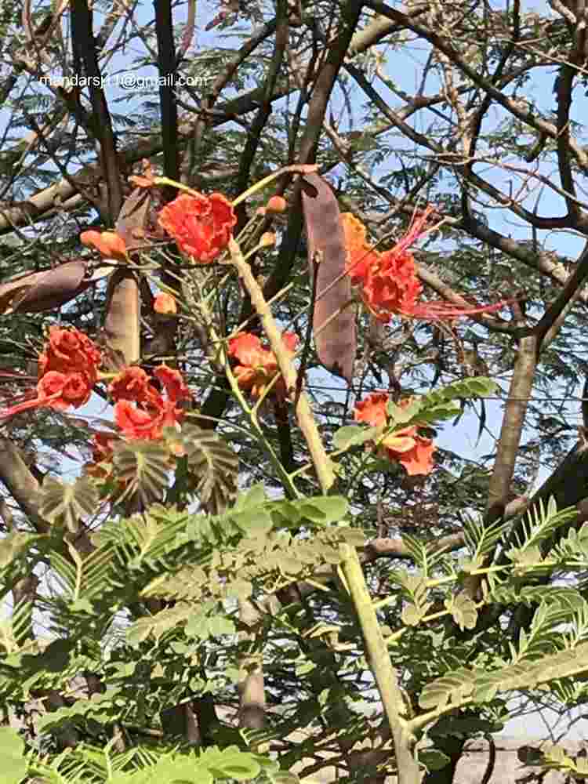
Tell me the distance between the camera and the flat dried pod at (327, 274). Round it. Reply in plain English.
Around 89 centimetres.

Measure how far the flat dried pod at (327, 274) and the thorny stem at (285, 368) are from each other. Round it. Reply in plain English.
Looks like 5 centimetres.

